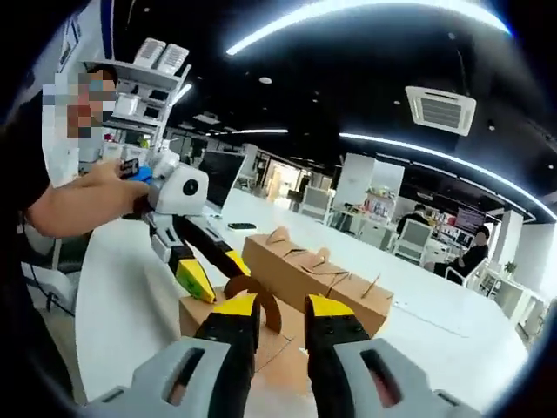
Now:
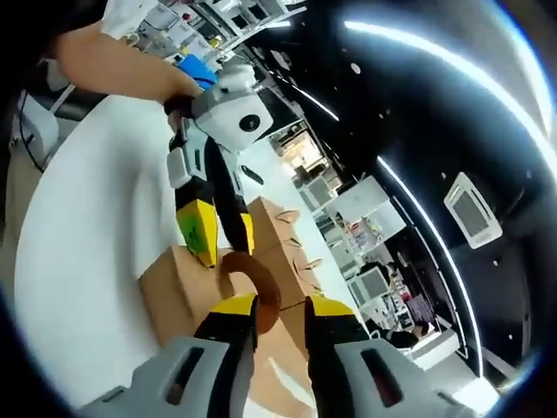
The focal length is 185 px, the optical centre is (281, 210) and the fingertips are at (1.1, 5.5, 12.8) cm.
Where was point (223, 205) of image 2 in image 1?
[209, 254]
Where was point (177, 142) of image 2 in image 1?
[151, 232]
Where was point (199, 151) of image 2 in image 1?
[169, 228]
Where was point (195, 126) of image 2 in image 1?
[157, 214]
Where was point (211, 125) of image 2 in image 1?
[167, 206]
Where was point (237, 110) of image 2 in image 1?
[175, 185]
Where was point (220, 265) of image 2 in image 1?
[224, 296]
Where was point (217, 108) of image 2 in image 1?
[162, 192]
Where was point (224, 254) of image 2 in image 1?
[224, 287]
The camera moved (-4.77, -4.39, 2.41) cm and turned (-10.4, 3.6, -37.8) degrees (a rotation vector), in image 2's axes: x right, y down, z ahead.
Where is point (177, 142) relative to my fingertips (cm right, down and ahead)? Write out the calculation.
Match in image 1: (151, 232)
Lens distortion: too large to triangulate
Depth by eye ≈ 14.0 cm
Right of the camera ≈ -9.5 cm
Down from the camera ≈ -6.2 cm
Offset = (right, down, depth) - fingertips = (-9.5, -6.2, 14.0) - (1.1, 5.5, 12.8) = (-10.6, -11.7, 1.2) cm
Between the fingers? no
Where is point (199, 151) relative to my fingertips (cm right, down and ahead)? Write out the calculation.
Match in image 1: (169, 228)
Lens distortion: too large to triangulate
Depth by eye ≈ 15.0 cm
Right of the camera ≈ -7.4 cm
Down from the camera ≈ -5.3 cm
Offset = (right, down, depth) - fingertips = (-7.4, -5.3, 15.0) - (1.1, 5.5, 12.8) = (-8.5, -10.8, 2.2) cm
Between the fingers? no
